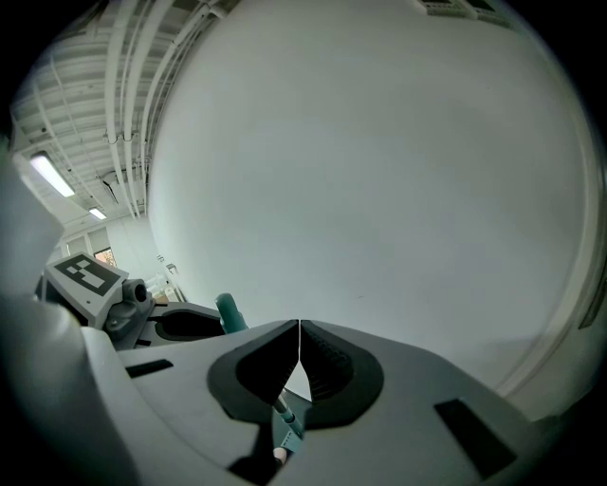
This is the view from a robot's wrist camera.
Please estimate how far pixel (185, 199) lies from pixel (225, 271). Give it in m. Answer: 0.445 m
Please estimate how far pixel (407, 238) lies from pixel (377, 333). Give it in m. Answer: 0.217 m
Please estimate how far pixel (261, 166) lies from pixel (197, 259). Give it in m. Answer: 0.679 m
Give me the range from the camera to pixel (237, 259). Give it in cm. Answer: 45.2 cm
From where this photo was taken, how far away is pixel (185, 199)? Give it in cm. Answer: 59.1 cm
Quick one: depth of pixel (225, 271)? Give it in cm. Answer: 53.4 cm
